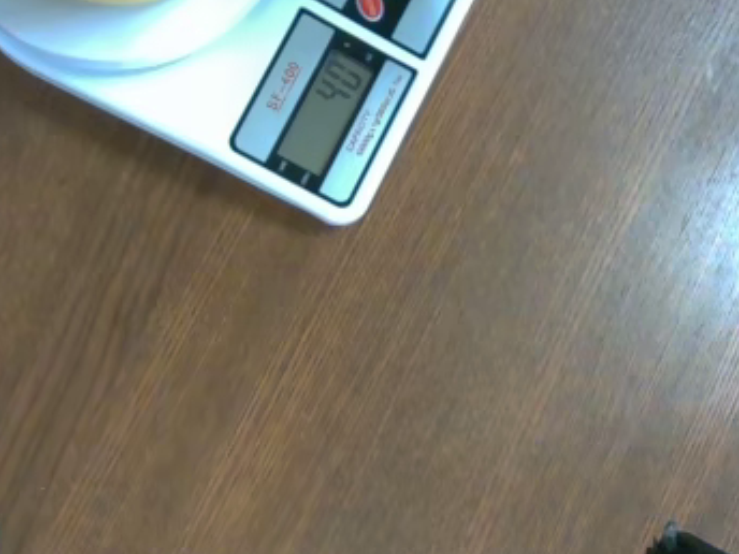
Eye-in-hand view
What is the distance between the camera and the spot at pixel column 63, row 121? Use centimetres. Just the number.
30.3
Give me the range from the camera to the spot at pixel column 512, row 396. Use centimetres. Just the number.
29.8
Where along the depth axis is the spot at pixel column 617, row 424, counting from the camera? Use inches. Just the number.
11.8
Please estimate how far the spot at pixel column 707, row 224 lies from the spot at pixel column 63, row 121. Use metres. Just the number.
0.288
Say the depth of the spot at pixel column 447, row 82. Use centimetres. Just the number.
31.9
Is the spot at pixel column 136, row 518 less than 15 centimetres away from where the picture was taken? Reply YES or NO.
NO
